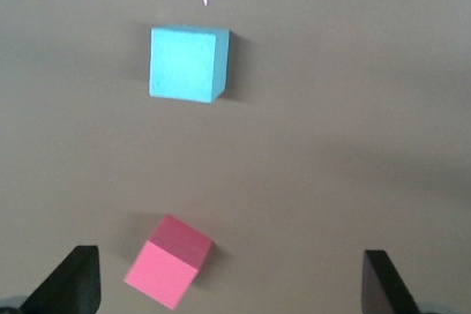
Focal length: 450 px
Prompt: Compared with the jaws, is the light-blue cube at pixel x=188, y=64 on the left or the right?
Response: left

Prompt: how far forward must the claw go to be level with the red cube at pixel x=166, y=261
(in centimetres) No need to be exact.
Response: 28

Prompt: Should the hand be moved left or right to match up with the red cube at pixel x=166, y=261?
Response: left

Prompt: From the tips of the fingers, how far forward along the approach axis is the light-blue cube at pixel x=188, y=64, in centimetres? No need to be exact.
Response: 24

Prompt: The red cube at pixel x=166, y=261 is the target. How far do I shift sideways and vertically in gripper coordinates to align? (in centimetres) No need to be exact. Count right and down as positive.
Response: (-9, 13)

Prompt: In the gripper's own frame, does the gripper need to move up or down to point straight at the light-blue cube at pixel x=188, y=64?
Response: up

